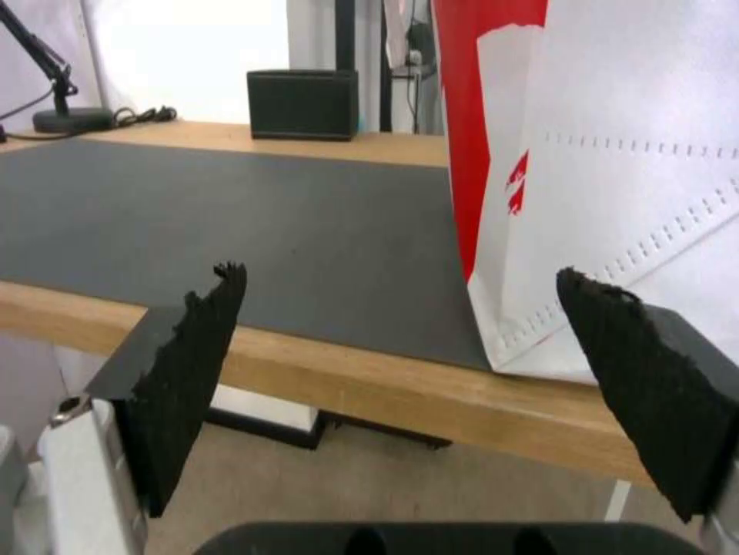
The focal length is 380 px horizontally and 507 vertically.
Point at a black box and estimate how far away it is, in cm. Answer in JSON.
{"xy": [304, 105], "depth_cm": 71.7}
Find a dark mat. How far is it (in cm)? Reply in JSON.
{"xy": [230, 216], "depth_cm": 40.5}
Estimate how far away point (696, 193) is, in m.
0.158
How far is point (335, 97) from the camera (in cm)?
70.6
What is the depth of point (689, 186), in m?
0.158
